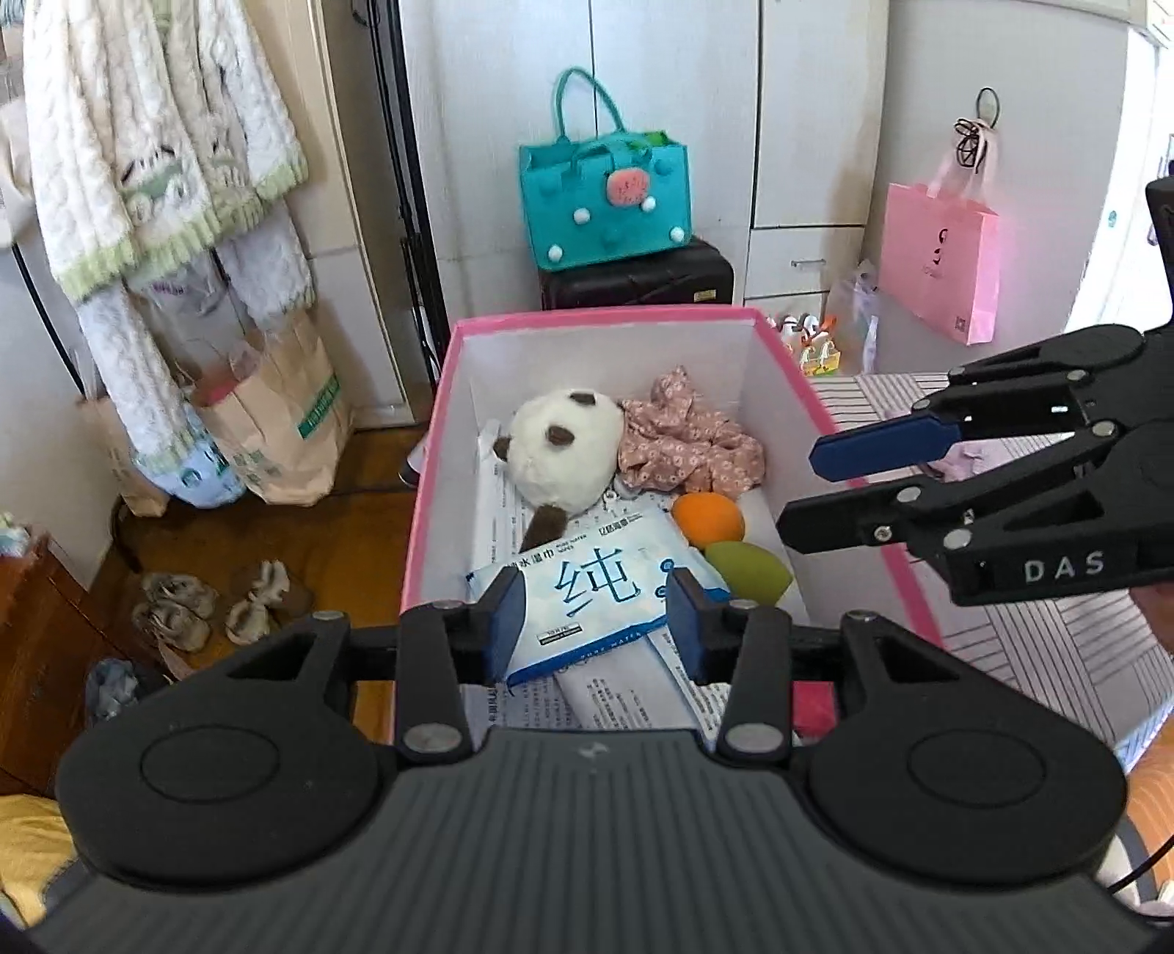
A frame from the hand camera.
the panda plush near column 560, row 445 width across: 7 centimetres
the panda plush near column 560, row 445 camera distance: 32 centimetres
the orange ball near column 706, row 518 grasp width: 4 centimetres
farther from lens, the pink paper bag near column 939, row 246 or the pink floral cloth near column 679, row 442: the pink paper bag
